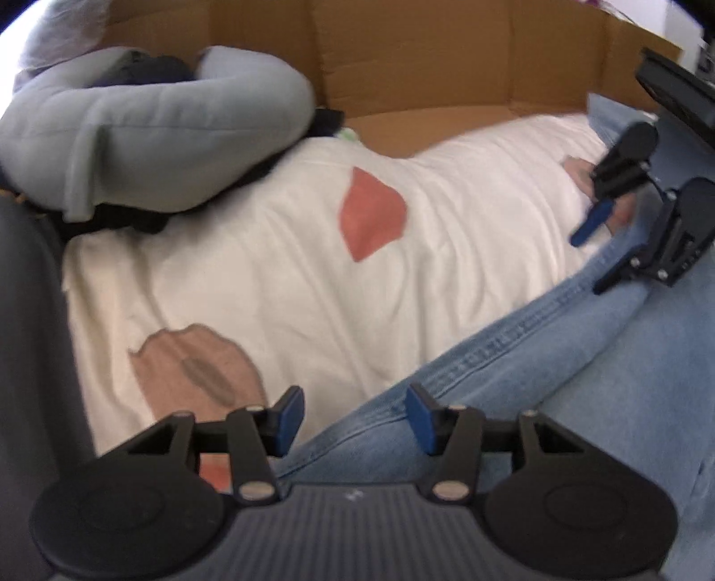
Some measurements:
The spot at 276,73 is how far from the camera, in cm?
18.6 cm
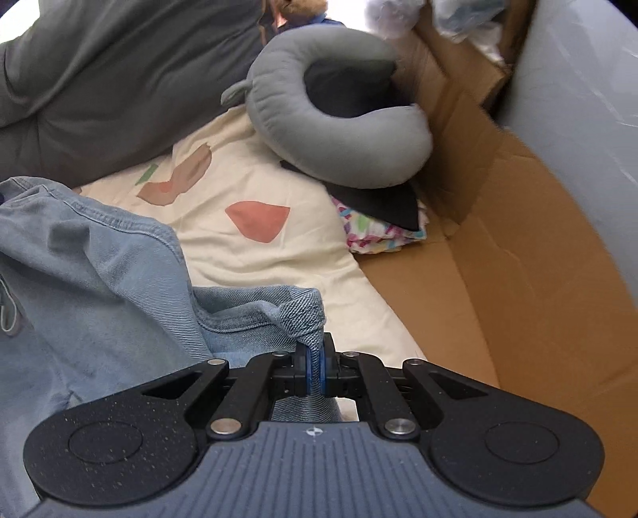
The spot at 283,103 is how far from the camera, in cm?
31.5 cm
